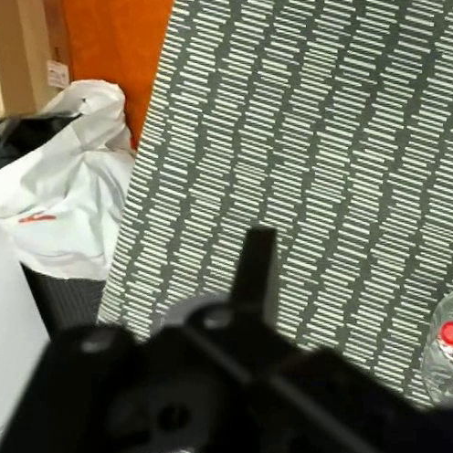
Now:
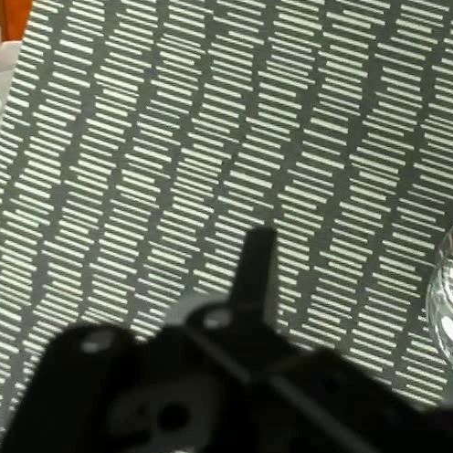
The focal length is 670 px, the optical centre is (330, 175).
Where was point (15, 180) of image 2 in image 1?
[134, 260]
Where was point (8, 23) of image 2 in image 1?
[74, 62]
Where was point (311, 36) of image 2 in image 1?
[343, 166]
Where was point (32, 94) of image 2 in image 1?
[144, 201]
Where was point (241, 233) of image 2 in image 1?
[296, 299]
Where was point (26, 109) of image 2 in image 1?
[140, 211]
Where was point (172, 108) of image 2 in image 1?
[245, 213]
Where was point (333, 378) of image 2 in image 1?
on the gripper
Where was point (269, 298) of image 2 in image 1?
on the gripper
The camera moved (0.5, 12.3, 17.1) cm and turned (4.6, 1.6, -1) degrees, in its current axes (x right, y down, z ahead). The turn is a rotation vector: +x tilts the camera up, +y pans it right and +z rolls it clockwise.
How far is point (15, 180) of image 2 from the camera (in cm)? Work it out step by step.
Same point in image 1: (134, 260)
Lens distortion: small
Without the rotation = (134, 260) rotated by (-4.6, -1.6, 1) degrees = (109, 313)
Disparity in y = 313 - 180 = 133 px
Pixels from centre = 313 - 175 = 138 px
Depth = (focal length * move down - pixels from centre * move ahead) / disparity = (670 * 12.3 - 138 * 17.1) / 133 = (8241 - 2359.8) / 133 = 5881.2 / 133 = 44.2 cm
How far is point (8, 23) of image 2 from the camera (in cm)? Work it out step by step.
Same point in image 1: (74, 62)
Lens distortion: small
Without the rotation = (74, 62) rotated by (-4.6, -1.6, 1) degrees = (57, 111)
Disparity in y = 111 - 23 = 88 px
Pixels from centre = 111 - 175 = -64 px
Depth = (focal length * move down - pixels from centre * move ahead) / disparity = (670 * 12.3 - (-64) * 17.1) / 88 = (8241 - (-1094.4)) / 88 = 9335.4 / 88 = 106.1 cm
